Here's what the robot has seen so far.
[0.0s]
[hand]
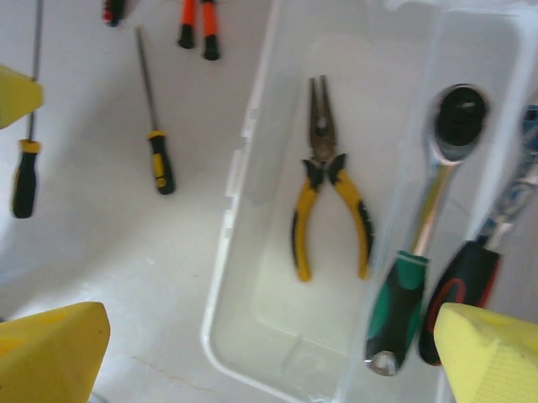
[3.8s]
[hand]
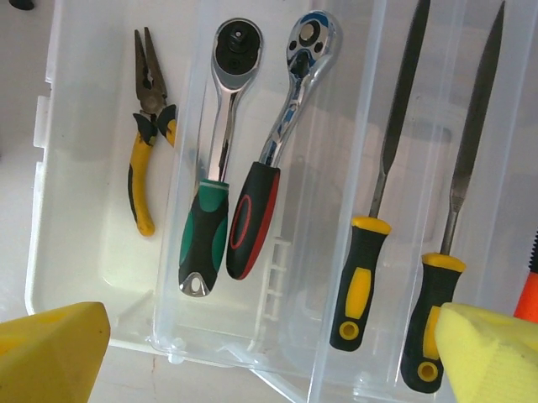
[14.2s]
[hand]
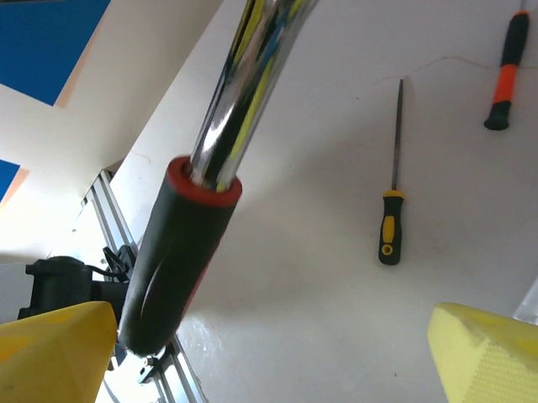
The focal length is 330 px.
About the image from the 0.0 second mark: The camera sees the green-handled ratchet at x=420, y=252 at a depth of one hundred sixty-eight millimetres.
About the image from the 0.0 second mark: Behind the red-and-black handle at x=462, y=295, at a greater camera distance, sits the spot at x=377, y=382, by one hundred three millimetres.
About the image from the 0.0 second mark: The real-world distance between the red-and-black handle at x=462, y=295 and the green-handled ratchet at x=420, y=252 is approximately twenty-seven millimetres.
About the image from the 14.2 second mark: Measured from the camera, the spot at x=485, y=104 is two hundred fifty-six millimetres away.
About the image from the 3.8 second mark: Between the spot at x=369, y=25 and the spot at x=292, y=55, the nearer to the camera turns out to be the spot at x=292, y=55.
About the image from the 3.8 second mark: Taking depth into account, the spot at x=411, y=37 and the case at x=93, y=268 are two hundred seventy-eight millimetres apart.
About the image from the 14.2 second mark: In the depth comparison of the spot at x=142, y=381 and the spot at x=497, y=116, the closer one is the spot at x=497, y=116.
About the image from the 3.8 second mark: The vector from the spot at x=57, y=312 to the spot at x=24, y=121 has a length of two hundred sixty-two millimetres.
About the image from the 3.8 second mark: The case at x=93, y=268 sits two hundred seventy-four millimetres from the camera.
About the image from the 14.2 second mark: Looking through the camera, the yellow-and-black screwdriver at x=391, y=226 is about two hundred sixty-four millimetres away.
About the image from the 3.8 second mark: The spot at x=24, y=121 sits two hundred seventy-six millimetres from the camera.
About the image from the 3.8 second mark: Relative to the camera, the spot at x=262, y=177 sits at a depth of one hundred seventy-three millimetres.
